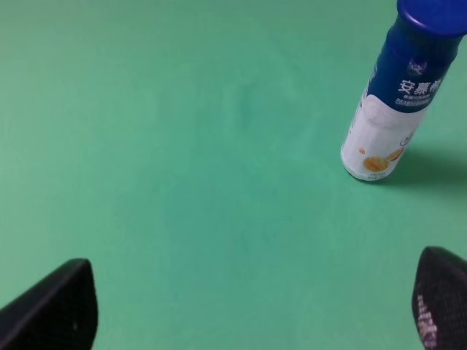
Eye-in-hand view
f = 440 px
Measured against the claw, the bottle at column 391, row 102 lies right.
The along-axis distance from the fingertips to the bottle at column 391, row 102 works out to 186 mm.
